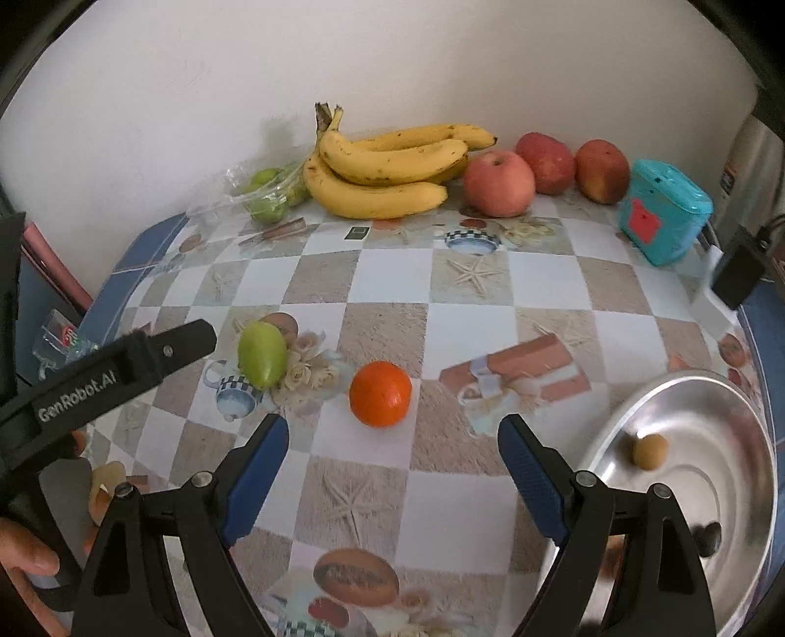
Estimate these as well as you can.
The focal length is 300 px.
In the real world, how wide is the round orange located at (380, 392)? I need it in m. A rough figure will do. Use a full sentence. To grasp the round orange located at (380, 392), the gripper must open about 0.04 m.
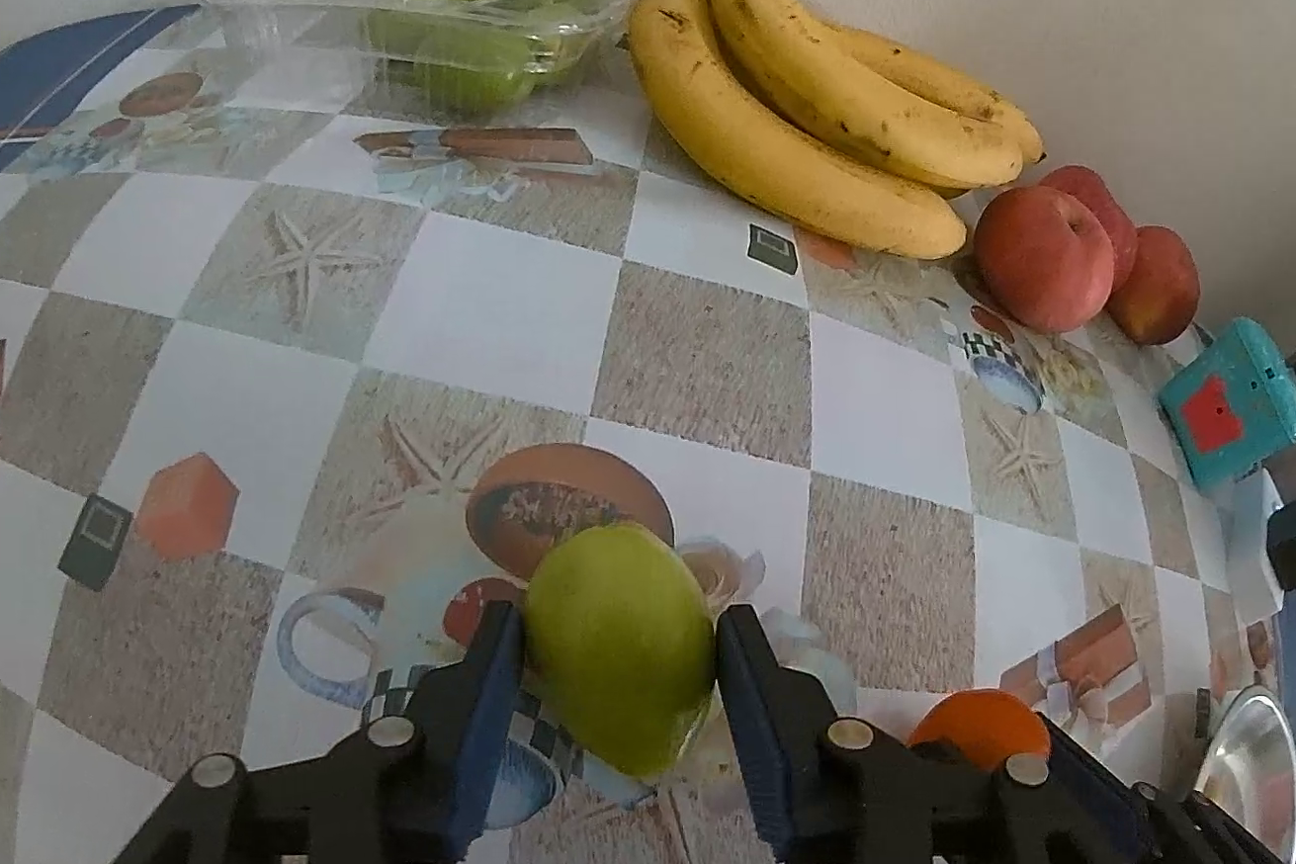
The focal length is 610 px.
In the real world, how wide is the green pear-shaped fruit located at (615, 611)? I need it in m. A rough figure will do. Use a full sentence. To grasp the green pear-shaped fruit located at (615, 611), the gripper must open about 0.04 m.
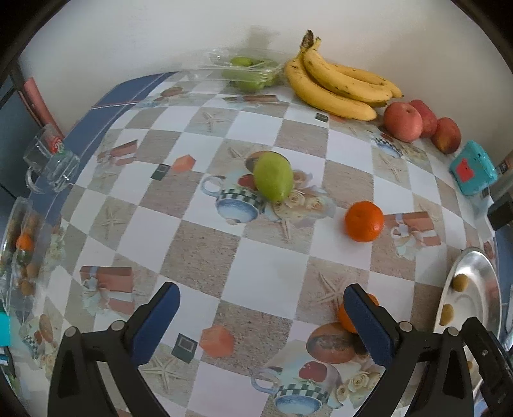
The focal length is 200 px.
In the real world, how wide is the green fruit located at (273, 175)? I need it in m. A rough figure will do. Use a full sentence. To grasp the green fruit located at (273, 175), the gripper must open about 0.04 m.
